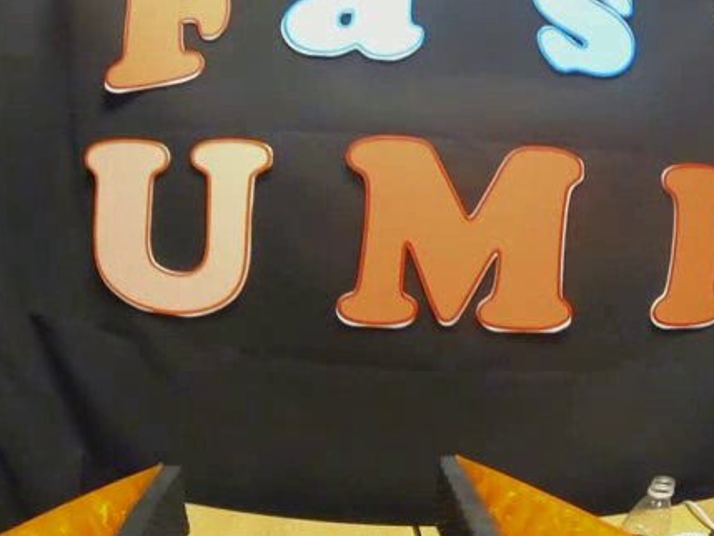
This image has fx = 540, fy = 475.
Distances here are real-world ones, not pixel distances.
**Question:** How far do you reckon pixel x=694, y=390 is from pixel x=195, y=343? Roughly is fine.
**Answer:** approx. 821 millimetres

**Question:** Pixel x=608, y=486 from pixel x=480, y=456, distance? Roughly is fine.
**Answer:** approx. 255 millimetres

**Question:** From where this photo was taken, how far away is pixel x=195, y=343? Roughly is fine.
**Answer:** approx. 790 millimetres

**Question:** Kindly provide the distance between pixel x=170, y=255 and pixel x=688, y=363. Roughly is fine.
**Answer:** approx. 853 millimetres

